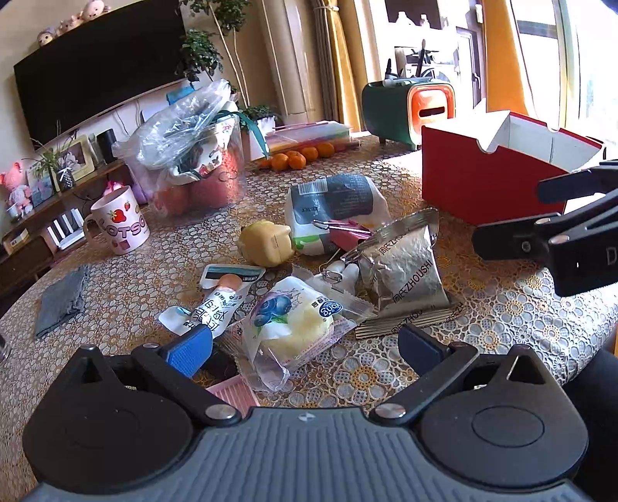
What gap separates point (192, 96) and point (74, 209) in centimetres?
167.7

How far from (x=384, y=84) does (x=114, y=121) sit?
181.5 cm

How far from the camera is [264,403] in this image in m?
0.20

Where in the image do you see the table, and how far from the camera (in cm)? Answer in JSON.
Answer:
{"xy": [522, 309], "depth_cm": 20.9}

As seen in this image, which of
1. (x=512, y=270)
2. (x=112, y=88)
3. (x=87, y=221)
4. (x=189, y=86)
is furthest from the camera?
(x=189, y=86)

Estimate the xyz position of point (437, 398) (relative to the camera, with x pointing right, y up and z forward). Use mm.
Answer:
(35, -37, 64)

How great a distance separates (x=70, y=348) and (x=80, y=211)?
178.8cm

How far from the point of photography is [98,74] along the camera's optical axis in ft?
3.84

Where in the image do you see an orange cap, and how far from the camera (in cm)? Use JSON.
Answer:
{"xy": [229, 282], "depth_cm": 29.6}

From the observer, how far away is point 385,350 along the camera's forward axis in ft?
0.71

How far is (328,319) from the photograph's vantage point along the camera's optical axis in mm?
201

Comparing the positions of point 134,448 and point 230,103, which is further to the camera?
point 230,103

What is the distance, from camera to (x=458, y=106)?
6.607ft

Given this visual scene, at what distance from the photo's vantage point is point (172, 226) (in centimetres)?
46.7

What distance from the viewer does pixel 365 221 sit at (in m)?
0.33

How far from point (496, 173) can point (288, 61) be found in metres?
1.71

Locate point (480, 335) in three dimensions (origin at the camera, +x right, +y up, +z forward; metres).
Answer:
(0.145, -0.065, 0.202)

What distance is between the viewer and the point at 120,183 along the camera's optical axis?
57.84 inches

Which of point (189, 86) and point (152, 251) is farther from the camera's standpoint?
point (189, 86)
